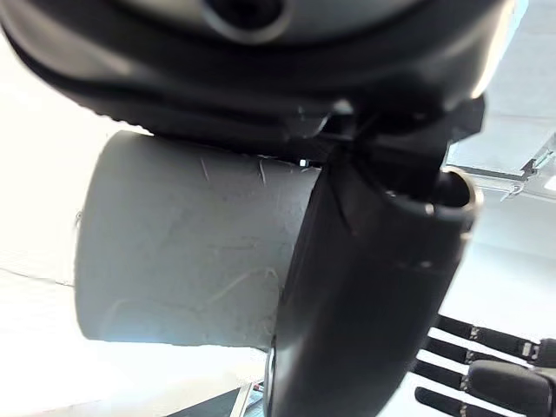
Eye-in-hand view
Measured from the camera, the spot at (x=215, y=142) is 73 mm away.
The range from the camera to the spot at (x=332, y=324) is 64 mm.
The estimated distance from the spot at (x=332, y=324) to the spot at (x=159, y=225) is 52 mm.
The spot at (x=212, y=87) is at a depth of 51 mm.
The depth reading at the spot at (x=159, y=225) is 72 mm.
